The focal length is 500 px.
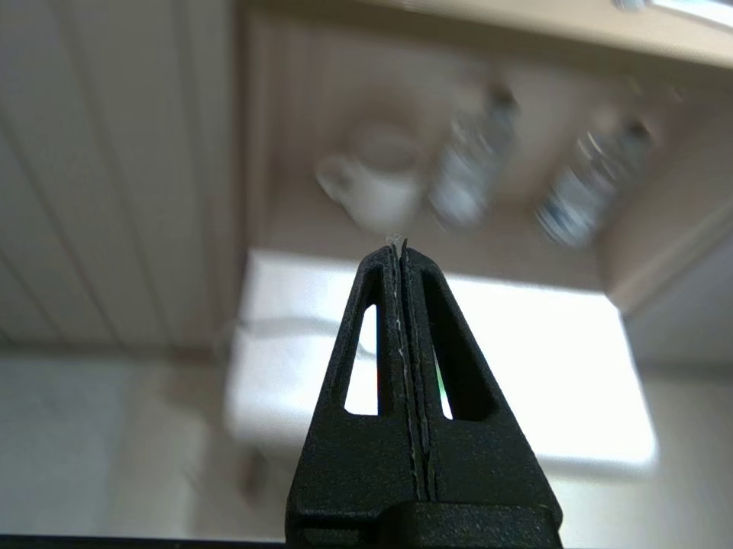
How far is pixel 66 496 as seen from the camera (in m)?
1.084

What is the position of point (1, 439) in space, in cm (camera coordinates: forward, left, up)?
(112.8, 85.6, -38.8)

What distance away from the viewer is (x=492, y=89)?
556mm

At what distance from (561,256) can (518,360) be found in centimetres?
18.5

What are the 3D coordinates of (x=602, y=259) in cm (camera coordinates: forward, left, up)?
(69.3, -32.5, 2.0)

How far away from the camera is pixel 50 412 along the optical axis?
3.841 ft

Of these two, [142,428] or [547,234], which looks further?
[142,428]

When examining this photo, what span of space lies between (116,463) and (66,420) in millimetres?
171

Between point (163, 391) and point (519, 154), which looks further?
point (163, 391)

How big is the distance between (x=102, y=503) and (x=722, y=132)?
1.303 m

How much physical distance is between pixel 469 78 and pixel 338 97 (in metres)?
0.146

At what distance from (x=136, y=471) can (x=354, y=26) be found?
1.137 m

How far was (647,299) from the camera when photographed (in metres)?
0.635

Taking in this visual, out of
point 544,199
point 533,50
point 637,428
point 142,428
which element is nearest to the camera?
point 533,50

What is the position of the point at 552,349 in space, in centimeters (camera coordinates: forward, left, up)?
(59.6, -22.1, -9.0)

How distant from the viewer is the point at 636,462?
1.730 feet

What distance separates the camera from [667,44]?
1.213 feet

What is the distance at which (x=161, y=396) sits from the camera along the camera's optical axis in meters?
1.200

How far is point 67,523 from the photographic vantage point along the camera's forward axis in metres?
1.045

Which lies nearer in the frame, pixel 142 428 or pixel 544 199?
pixel 544 199

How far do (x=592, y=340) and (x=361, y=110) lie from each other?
394 mm

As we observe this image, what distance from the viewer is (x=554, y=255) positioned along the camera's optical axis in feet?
2.241

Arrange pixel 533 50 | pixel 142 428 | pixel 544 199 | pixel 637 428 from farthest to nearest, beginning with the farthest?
pixel 142 428 → pixel 544 199 → pixel 637 428 → pixel 533 50
